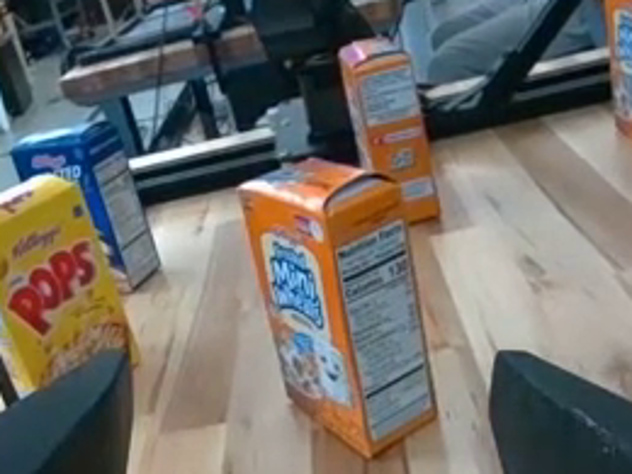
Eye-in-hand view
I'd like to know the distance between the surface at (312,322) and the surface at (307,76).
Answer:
0.406 meters.
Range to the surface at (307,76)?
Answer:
0.718 meters.
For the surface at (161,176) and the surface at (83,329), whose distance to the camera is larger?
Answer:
The surface at (161,176).
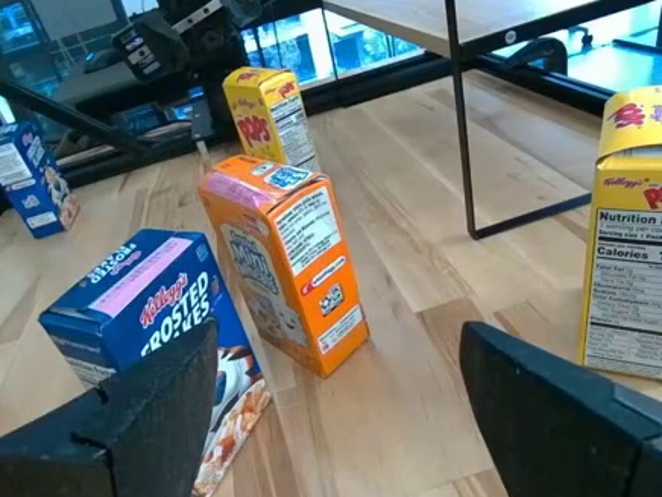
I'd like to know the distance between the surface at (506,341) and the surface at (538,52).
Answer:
0.651 meters.
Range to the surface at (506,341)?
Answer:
0.095 meters.
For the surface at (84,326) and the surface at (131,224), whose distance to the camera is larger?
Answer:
The surface at (131,224).
